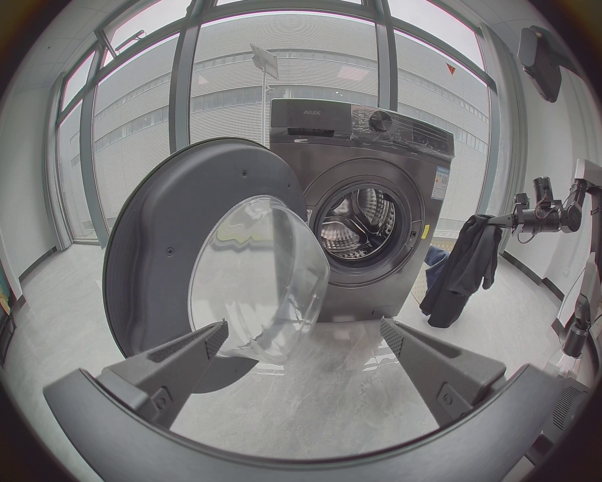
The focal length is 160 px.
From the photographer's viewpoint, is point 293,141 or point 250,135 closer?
point 293,141

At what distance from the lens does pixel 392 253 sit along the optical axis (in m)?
0.545

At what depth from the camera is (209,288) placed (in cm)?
17.6

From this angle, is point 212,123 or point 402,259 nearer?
point 402,259

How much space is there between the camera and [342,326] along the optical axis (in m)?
0.699

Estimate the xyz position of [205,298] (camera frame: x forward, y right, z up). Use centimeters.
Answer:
(17.1, -11.4, -6.9)

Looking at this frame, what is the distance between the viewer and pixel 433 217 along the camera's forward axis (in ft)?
1.560

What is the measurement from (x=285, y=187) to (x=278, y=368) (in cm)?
62.3

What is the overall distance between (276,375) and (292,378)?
62 millimetres

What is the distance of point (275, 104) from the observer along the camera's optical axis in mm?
342

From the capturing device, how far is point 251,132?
1.001 metres

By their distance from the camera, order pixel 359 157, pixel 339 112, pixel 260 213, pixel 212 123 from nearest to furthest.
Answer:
pixel 260 213
pixel 339 112
pixel 359 157
pixel 212 123

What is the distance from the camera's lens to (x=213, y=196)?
0.160 m

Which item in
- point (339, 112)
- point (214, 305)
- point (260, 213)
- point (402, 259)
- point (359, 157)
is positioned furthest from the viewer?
point (402, 259)

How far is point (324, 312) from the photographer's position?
0.667 m

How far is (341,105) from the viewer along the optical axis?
1.119 feet

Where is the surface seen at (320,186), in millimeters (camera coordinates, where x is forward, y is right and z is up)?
(447, 57, 155)

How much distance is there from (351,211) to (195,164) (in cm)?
70.8

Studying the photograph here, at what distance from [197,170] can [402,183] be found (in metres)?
0.522

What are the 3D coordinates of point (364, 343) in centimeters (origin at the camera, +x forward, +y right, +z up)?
(60.7, 27.9, -44.8)

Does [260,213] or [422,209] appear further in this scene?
[422,209]

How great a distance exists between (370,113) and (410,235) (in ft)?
1.371

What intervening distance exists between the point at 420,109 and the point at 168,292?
5.658ft
